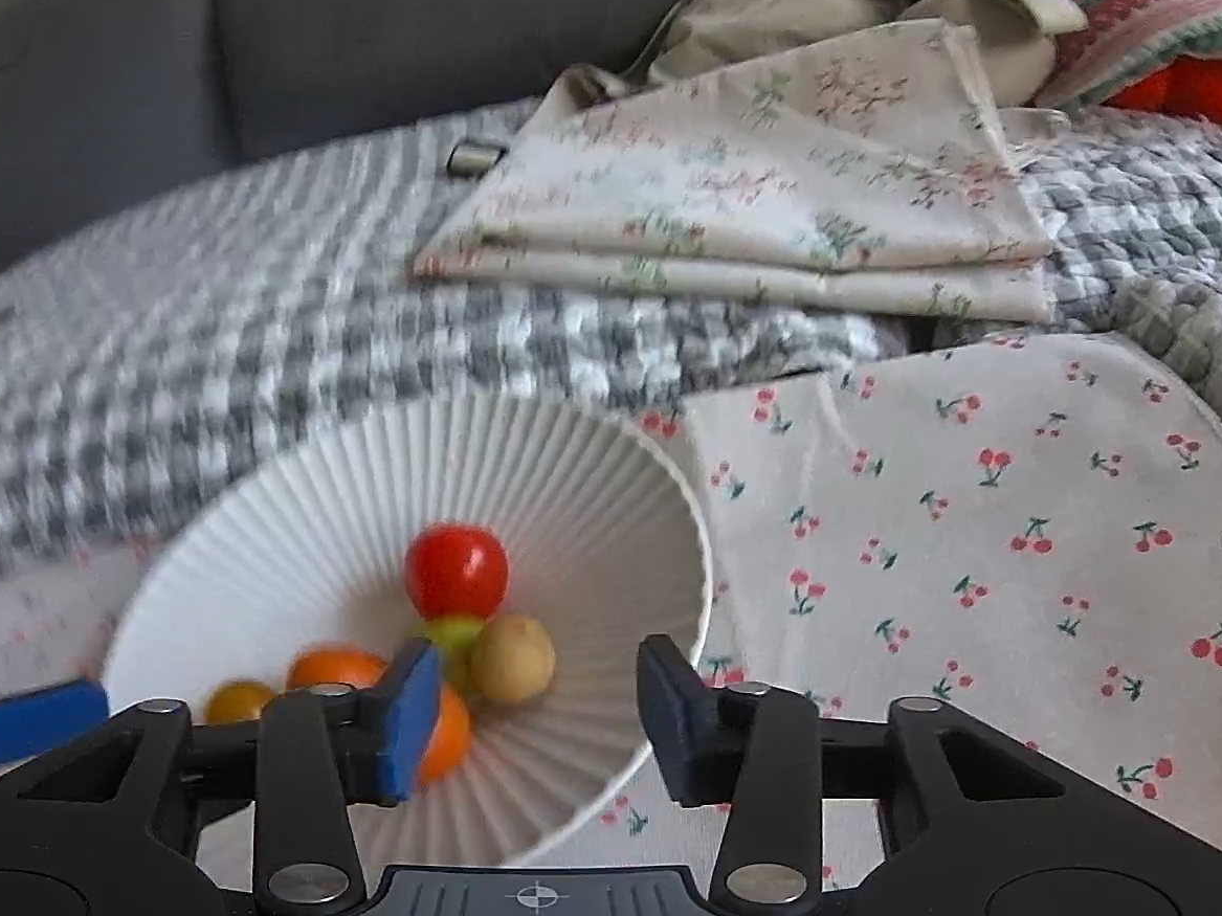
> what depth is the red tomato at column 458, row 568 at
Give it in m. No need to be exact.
Around 0.26 meters
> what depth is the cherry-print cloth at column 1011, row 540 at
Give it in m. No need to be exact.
Around 0.23 meters
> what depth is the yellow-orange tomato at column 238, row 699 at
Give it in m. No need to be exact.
Around 0.22 meters
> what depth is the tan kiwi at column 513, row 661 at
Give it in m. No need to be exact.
Around 0.22 meters
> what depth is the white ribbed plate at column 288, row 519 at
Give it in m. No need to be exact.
Around 0.31 meters
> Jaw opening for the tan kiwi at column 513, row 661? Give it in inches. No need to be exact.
Around 1 inch
